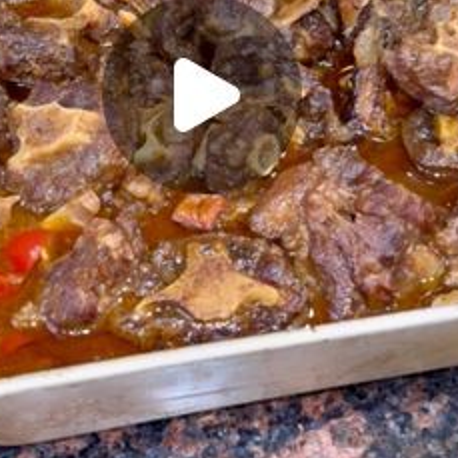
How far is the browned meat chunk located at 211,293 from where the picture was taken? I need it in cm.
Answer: 81.9 cm
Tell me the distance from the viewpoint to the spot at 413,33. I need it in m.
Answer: 0.917 m
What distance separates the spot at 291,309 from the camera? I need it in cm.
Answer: 82.2 cm
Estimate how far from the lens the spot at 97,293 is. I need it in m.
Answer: 0.822 m
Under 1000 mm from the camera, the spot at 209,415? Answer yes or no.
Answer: yes
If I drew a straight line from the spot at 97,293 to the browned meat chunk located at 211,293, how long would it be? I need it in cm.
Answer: 5.3 cm
